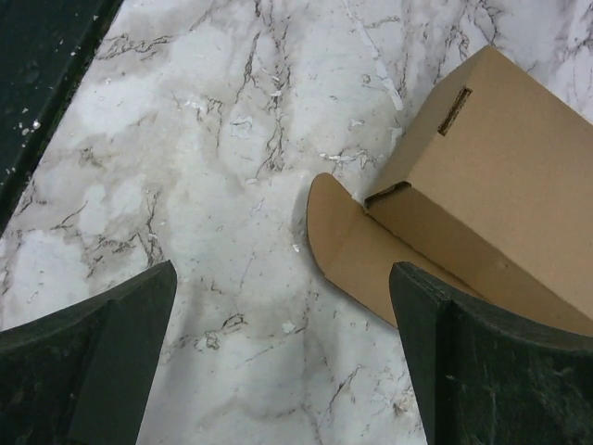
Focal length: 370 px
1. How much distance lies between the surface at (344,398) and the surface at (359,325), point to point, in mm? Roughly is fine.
40 mm
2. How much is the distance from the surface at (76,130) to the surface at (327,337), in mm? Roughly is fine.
175 mm
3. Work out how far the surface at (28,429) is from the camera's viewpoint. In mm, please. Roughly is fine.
70 mm
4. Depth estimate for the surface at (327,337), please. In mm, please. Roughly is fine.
202 mm
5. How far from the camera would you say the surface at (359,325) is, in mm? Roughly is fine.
206 mm
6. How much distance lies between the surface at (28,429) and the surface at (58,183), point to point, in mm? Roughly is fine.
149 mm
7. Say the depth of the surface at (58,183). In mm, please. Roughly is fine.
186 mm
